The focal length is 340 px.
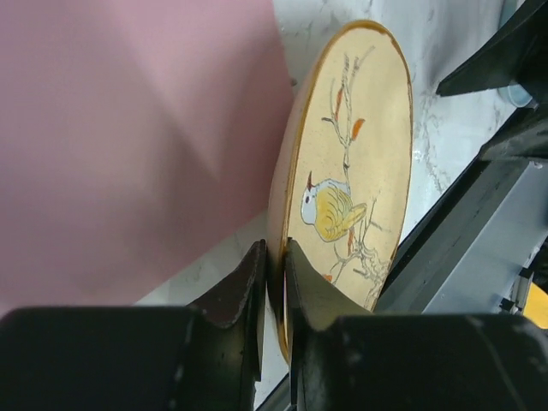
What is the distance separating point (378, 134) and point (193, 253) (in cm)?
14.9

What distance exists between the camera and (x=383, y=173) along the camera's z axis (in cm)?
25.3

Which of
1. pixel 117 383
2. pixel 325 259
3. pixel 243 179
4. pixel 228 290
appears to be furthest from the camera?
pixel 325 259

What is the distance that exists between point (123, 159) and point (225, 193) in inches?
2.07

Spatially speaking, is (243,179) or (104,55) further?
(243,179)

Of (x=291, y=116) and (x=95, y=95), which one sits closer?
(x=95, y=95)

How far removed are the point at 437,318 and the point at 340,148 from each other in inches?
6.85

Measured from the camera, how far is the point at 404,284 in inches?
15.25

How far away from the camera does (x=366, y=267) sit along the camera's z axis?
0.881 feet

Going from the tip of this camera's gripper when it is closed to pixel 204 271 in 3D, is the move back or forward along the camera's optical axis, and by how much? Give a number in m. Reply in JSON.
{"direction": "forward", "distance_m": 0.045}

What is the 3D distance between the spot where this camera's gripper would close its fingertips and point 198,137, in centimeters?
6.1

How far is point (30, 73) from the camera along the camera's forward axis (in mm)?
107

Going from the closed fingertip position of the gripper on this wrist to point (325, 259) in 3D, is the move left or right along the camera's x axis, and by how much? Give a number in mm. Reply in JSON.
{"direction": "right", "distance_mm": 32}

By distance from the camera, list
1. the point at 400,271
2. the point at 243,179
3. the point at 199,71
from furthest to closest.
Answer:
the point at 400,271 > the point at 243,179 > the point at 199,71

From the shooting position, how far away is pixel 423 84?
0.28 meters

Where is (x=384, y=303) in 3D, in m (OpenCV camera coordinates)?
(0.117, 0.107, 0.369)

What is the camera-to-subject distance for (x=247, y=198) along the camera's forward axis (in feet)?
0.59

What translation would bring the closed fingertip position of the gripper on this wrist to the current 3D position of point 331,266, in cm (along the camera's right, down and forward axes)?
(3.7, 2.2, 7.6)

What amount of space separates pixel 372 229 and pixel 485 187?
0.997 feet

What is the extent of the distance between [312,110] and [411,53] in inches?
5.68

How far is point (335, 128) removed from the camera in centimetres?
19.1

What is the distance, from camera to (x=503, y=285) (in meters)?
0.77

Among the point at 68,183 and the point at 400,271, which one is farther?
the point at 400,271

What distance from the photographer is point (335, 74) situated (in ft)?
0.58

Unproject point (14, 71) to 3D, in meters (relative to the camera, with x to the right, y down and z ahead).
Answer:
(-0.083, -0.043, 0.105)

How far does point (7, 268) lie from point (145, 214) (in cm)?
5.1

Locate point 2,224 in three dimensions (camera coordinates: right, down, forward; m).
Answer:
(-0.094, 0.006, 0.113)
